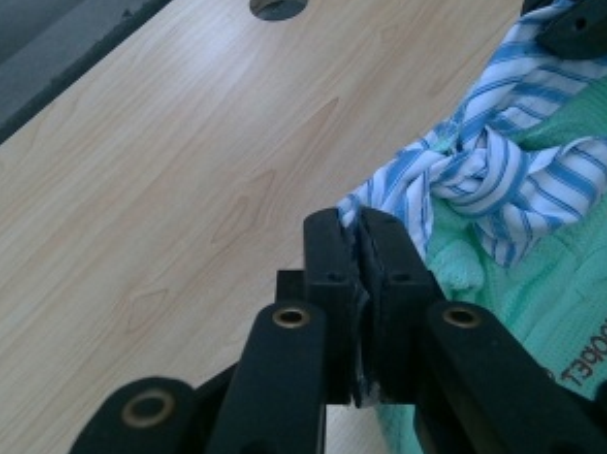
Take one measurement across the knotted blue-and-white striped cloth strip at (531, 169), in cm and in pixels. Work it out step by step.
Physical size ≈ 4.2 cm
Opposite edges: (463, 103), (581, 218)
Size in pixels = √((581 - 463)² + (218 - 103)²) = 165 px
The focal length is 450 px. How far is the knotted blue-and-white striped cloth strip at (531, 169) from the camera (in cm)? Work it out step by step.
Depth = focal length · physical size / size in pixels = 450 · 4.2 / 165 = 11.5 cm
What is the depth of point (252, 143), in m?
0.300
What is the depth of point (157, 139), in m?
0.311
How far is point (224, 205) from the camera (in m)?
0.280
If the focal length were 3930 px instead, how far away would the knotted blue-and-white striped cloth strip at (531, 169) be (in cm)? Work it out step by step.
Depth = focal length · physical size / size in pixels = 3930 · 4.2 / 165 = 100.0 cm
